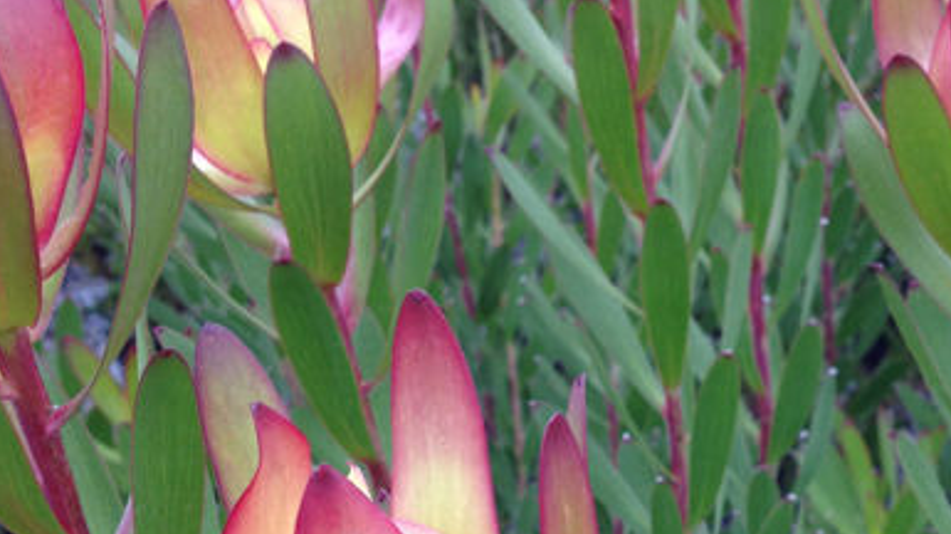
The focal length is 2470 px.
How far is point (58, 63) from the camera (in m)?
0.367
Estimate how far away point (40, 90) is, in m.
0.367
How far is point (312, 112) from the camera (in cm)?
45.3
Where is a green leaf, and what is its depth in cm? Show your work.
Pixel: (154, 169)
Edge pixels: (107, 367), (166, 3)
Apparent size = sqrt((166 - 107)^2 + (367 - 3)^2) = 369 px
Physical size: about 5.7 cm
Distance = focal length * physical size / apparent size = 2470 * 5.7 / 369 = 38.2 cm
